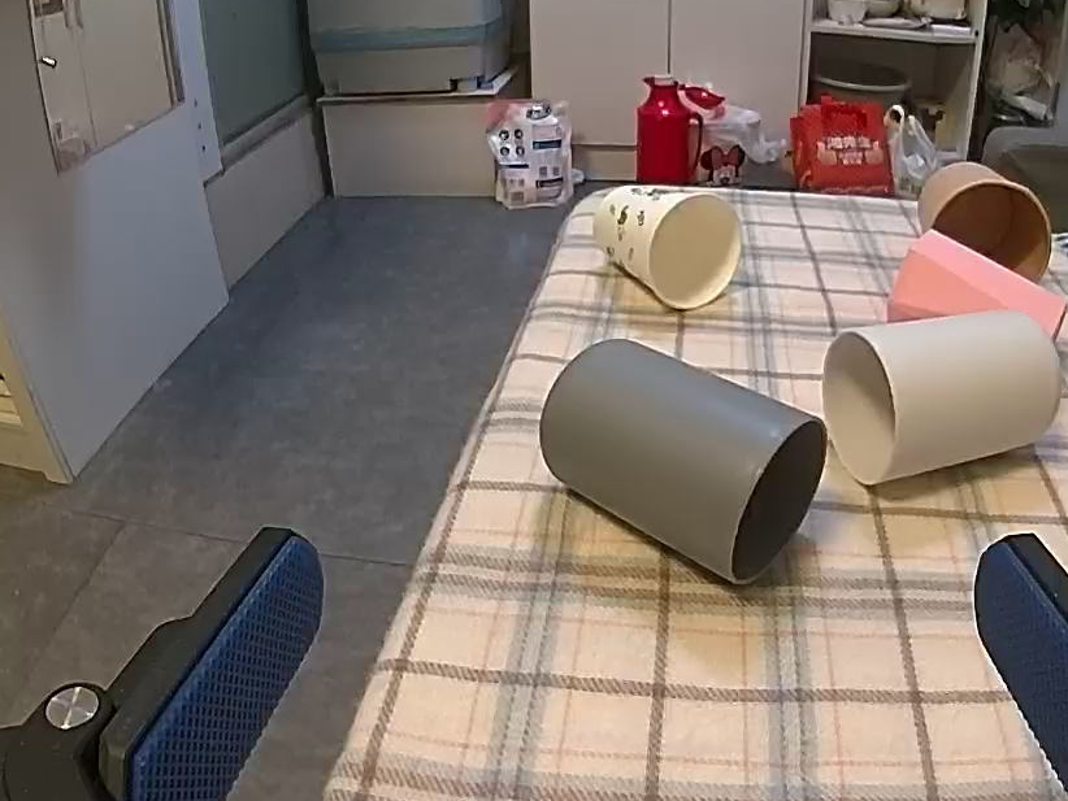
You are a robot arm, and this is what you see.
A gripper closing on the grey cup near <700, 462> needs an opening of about 3 in.
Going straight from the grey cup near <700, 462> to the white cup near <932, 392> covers 5 in.
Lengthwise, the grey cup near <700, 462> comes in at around 5 in.
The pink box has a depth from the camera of 17 in.
